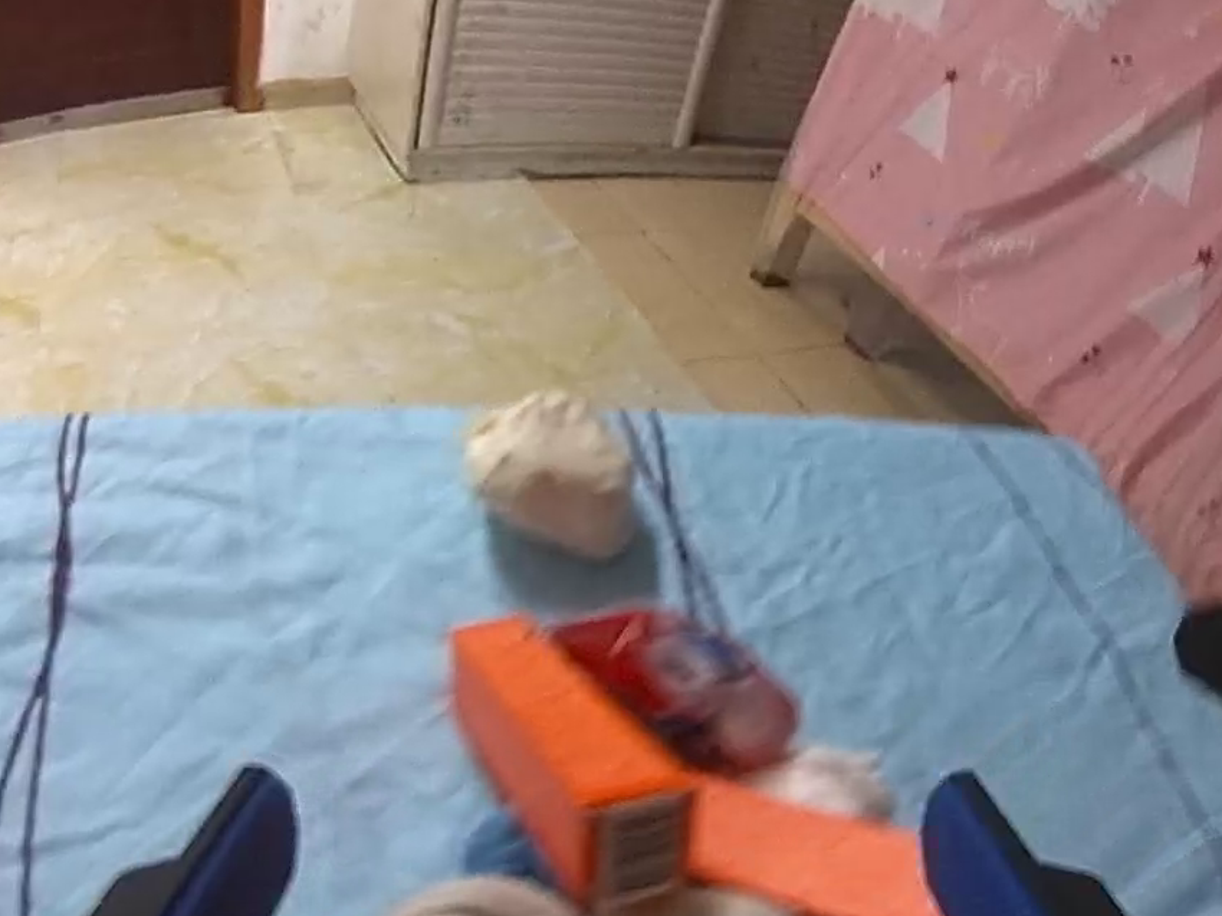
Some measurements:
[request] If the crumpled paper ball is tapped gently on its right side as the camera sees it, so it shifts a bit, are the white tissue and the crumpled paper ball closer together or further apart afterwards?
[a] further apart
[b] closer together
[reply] [a]
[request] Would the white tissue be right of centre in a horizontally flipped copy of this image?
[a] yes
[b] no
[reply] [b]
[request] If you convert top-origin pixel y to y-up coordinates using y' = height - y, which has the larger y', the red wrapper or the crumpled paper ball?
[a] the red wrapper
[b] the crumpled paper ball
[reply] [b]
